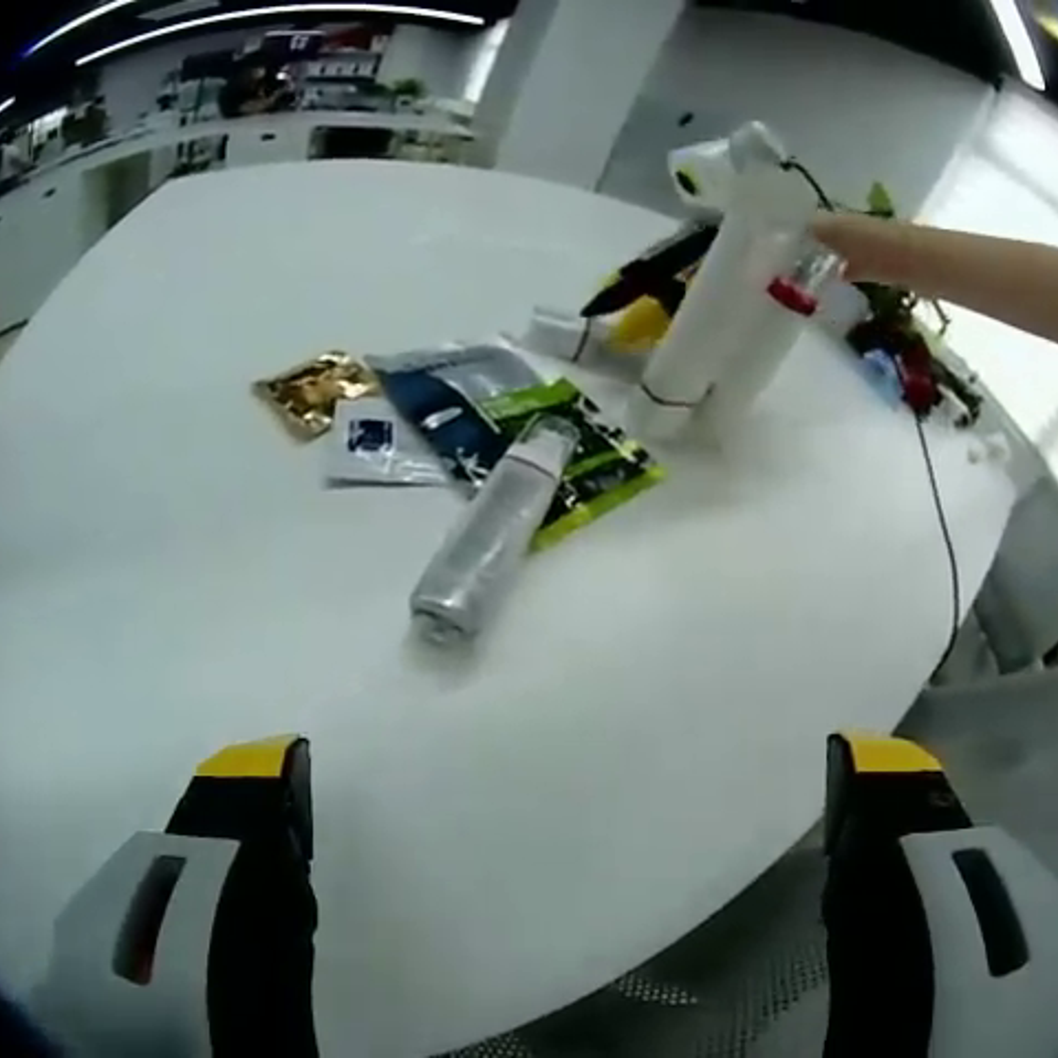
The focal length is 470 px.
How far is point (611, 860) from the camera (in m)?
0.141
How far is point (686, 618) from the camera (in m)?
0.219
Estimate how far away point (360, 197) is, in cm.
46.8
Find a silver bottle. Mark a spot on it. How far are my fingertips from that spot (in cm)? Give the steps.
Where the fingertips would meet: pixel (546, 723), depth ≈ 12.4 cm
Silver bottle: pixel (492, 530), depth ≈ 17.4 cm
Ahead = object depth - fingertip depth = 17.4 - 12.4 = 5.0 cm
Right of the fingertips ≈ -2.1 cm
Down from the fingertips ≈ -5.5 cm
Distance = √(ahead² + right² + down²) = √(5.0² + (-2.1)² + (-5.5)²) = 7.7 cm
